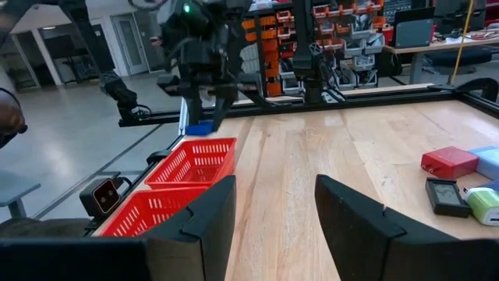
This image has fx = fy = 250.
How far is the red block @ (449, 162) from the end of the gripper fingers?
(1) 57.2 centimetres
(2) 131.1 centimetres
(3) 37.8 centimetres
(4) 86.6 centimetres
3

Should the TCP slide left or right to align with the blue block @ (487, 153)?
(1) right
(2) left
1

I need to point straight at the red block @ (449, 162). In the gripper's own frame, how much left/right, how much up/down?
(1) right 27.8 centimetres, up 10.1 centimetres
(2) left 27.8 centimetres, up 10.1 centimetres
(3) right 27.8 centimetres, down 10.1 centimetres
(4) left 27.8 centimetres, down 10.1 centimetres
3

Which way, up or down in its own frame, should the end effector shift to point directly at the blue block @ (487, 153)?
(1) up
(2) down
2

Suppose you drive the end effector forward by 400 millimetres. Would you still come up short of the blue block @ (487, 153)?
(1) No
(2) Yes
1

